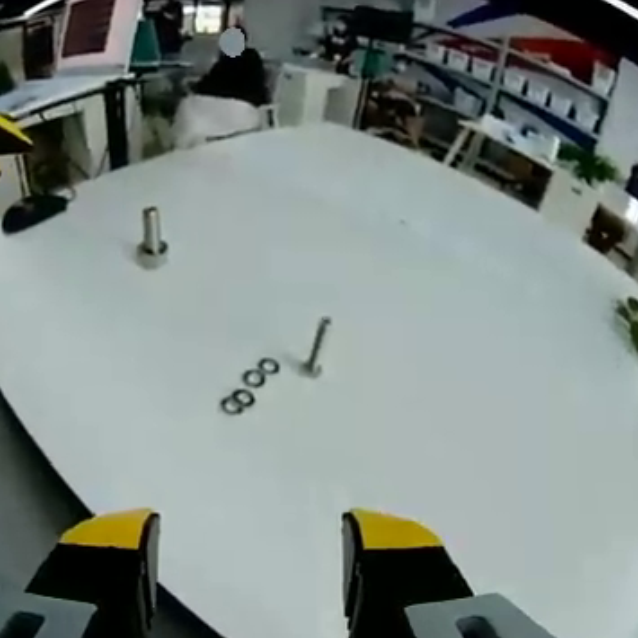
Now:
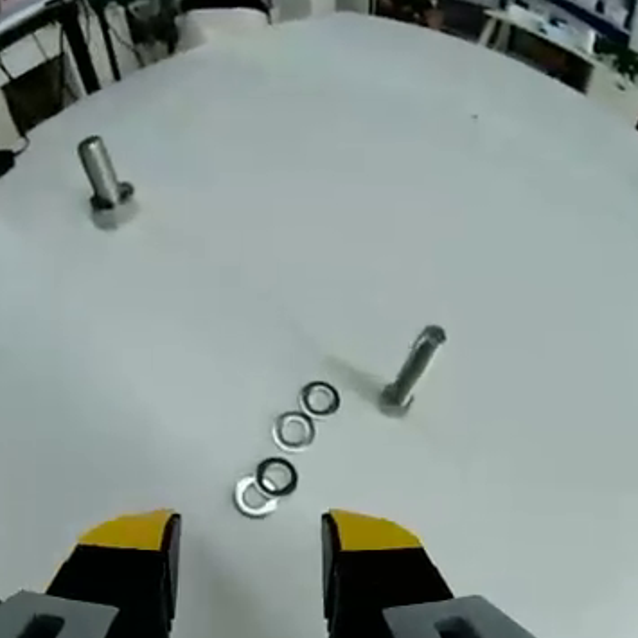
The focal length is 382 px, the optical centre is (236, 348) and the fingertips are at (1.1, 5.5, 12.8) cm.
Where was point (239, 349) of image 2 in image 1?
[226, 340]
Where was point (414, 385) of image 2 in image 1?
[319, 356]
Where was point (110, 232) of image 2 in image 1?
[149, 271]
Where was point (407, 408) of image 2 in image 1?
[318, 373]
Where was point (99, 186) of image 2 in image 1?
[149, 239]
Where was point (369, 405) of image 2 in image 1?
[295, 371]
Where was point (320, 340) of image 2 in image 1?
[271, 340]
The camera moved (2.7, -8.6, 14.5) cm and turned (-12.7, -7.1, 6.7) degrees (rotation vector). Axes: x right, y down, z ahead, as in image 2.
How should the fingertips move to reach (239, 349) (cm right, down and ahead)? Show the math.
In image 1: (226, 340)
Lens distortion: small
With the camera's turn undone = (226, 340) rotated by (12.7, 7.1, -6.7) degrees = (268, 252)
Disparity in y = 252 - 349 = -97 px
Pixels from centre = 252 - 348 = -96 px
Depth = (focal length * move down - pixels from centre * move ahead) / disparity = (382 * (-8.6) - (-96) * 14.5) / (-97) = (-3285.2 - (-1392)) / (-97) = -1893.2 / (-97) = 19.5 cm
Right of the camera = (x - centre x) * depth / focal length = (239 - 236) * 19.5 / 382 = 0.2 cm
Down from the camera = (y - centre y) * depth / focal length = (349 - 348) * 19.5 / 382 = 0.1 cm
Offset = (right, down, depth) - fingertips = (0.2, 0.1, 19.5) - (1.1, 5.5, 12.8) = (-0.9, -5.4, 6.7) cm
Would the fingertips close on that exact spot? no
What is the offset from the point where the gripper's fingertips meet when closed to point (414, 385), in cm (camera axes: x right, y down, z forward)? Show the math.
In image 1: (319, 356)
Lens distortion: significant, but it mostly cancels in the depth
With the camera's turn undone = (319, 356) rotated by (12.7, 7.1, -6.7) degrees = (368, 256)
Disparity in y = 256 - 385 = -129 px
Pixels from centre = 256 - 348 = -92 px
Depth = (focal length * move down - pixels from centre * move ahead) / disparity = (382 * (-8.6) - (-92) * 14.5) / (-129) = (-3285.2 - (-1334)) / (-129) = -1951.2 / (-129) = 15.1 cm
Right of the camera ~ 7.6 cm
Down from the camera ~ 1.6 cm
Offset = (right, down, depth) - fingertips = (7.6, 1.6, 15.1) - (1.1, 5.5, 12.8) = (6.5, -3.9, 2.3) cm
Would the fingertips close on that exact spot? no
